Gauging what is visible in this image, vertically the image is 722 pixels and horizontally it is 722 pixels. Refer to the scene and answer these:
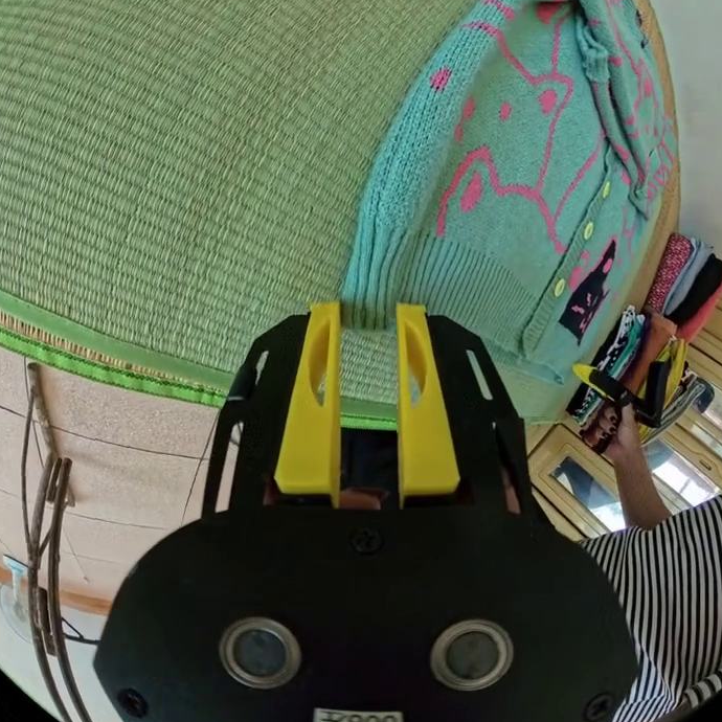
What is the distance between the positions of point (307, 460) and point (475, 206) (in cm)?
18.3

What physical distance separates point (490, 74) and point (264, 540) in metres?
0.243

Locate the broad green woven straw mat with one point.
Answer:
[153,79]

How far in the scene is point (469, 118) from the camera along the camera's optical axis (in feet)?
0.430

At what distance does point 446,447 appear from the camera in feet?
0.239

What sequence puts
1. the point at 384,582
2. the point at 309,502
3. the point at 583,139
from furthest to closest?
the point at 583,139 → the point at 309,502 → the point at 384,582

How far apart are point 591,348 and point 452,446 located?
2.175ft

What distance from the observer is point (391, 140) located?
4.88 inches

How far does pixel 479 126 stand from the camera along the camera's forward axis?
13.7 cm

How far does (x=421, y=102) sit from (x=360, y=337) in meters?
0.143

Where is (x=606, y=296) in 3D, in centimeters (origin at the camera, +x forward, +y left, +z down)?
(38.6, -41.6, -9.4)

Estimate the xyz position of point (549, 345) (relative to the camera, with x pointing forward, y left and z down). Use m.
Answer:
(0.344, -0.250, -0.014)

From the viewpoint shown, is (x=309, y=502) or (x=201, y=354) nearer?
(x=309, y=502)

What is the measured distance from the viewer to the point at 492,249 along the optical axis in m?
0.197

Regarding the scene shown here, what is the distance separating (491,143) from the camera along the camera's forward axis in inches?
5.79

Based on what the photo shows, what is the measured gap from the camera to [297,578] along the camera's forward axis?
4.7 centimetres

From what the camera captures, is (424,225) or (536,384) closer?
(424,225)

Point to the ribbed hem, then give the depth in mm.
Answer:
(447, 284), 194 mm

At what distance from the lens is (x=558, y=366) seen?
1.363 feet
